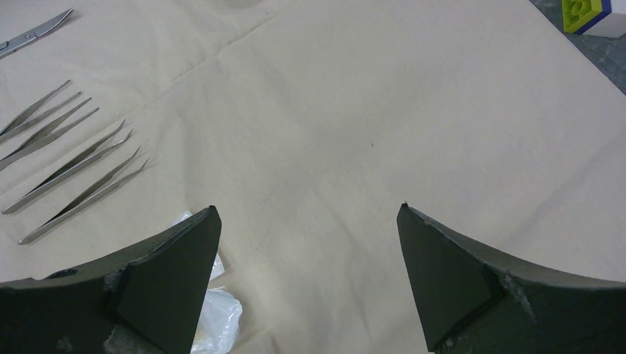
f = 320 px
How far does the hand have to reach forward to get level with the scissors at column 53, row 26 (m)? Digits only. 0.216
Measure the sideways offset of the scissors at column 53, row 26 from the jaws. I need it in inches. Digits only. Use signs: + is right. -9.5
